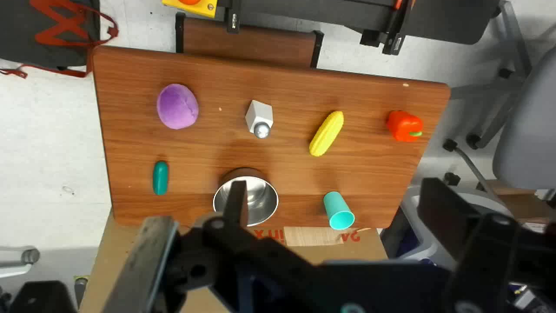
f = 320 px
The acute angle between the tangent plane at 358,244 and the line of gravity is 13 deg.
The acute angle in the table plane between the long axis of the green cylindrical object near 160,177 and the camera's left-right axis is 80 deg.
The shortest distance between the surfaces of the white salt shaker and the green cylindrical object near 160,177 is 16.4 centimeters.
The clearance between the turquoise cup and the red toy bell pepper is 16.2 centimeters.
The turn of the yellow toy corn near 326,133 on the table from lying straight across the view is 61 deg.
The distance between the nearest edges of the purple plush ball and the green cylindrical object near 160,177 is 10.3 centimeters.
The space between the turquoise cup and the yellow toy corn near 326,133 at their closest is 12.2 centimeters.
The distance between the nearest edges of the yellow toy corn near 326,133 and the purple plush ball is 20.6 centimeters.
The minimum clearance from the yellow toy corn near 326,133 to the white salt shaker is 9.5 centimeters.
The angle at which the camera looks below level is 55 deg.
